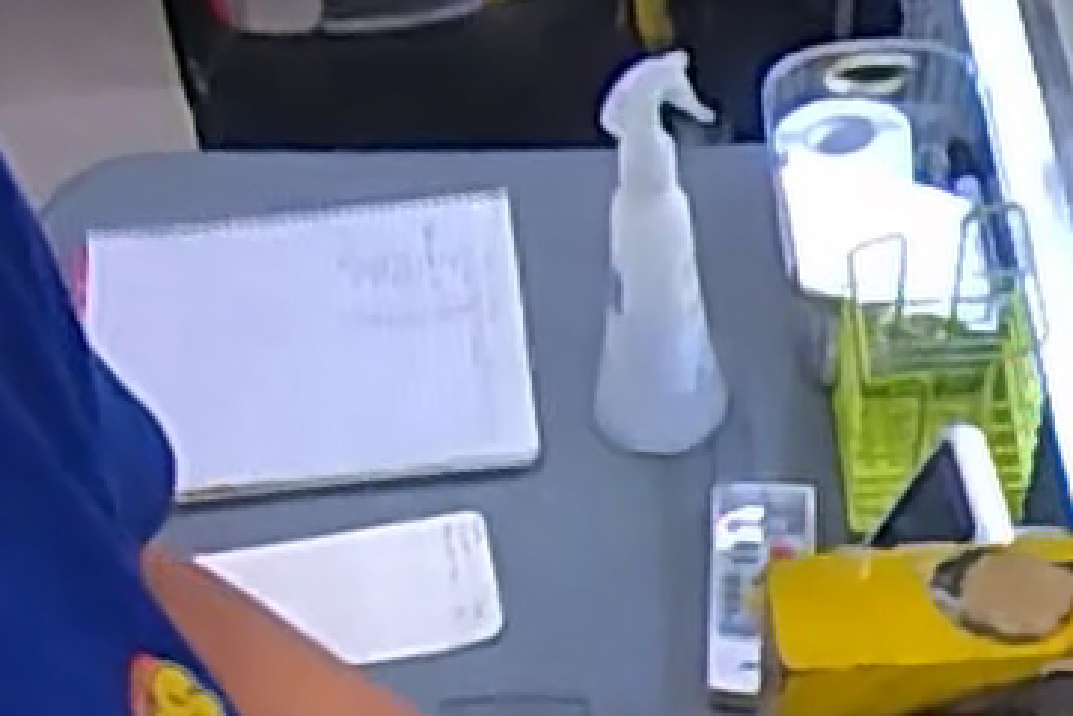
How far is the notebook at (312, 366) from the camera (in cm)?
113.5
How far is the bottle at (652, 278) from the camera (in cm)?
102.0
